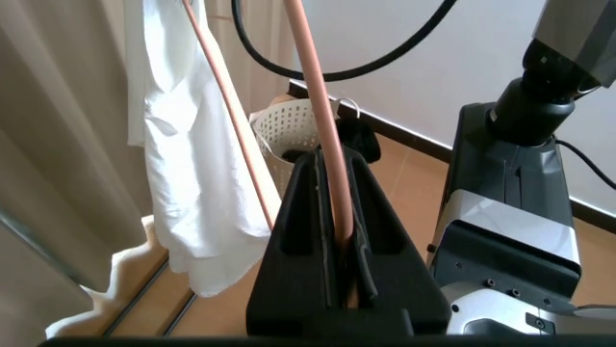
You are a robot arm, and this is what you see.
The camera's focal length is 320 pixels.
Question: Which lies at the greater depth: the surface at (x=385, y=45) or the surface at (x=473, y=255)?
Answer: surface at (x=385, y=45)

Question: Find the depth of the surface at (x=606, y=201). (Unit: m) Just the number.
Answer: 1.47

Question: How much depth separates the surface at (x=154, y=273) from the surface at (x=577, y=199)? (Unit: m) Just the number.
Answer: 0.37

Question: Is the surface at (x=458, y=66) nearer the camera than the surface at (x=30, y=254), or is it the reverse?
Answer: surface at (x=30, y=254)

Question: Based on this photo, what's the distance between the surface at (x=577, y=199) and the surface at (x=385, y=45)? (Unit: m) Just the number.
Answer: 1.21

